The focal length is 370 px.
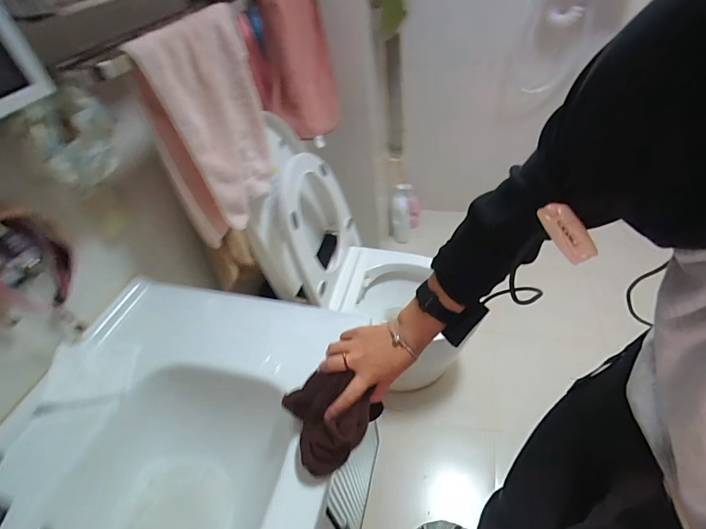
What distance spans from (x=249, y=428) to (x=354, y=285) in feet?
2.138

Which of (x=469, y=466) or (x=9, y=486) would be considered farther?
(x=469, y=466)

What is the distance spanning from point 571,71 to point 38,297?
74.57 inches

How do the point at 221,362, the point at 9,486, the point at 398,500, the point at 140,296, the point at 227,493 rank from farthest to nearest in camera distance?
the point at 398,500, the point at 221,362, the point at 140,296, the point at 227,493, the point at 9,486

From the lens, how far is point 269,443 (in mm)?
640

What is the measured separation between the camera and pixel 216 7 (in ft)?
2.009

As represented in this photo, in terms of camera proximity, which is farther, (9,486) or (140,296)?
(140,296)

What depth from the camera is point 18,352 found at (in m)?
0.545

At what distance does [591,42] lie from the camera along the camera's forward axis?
140.4 cm

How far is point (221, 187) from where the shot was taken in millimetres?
692

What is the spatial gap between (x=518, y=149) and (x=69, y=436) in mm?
1950

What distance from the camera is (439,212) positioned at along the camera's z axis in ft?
6.663

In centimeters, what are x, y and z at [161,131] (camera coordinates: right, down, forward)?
(-29.9, -20.8, 58.0)

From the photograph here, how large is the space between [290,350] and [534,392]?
85.2cm

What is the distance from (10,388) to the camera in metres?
0.542

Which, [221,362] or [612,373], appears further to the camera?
[221,362]

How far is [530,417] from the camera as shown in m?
1.193

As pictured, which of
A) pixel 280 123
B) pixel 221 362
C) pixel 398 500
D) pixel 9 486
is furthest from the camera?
pixel 398 500

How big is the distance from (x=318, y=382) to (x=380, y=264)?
0.809m

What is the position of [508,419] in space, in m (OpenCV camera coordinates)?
(0.501, 0.500, 1.202)

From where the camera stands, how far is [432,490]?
1.141m

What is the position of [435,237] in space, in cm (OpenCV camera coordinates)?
(46.0, -14.9, 206.2)

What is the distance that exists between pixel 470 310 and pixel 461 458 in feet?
3.004
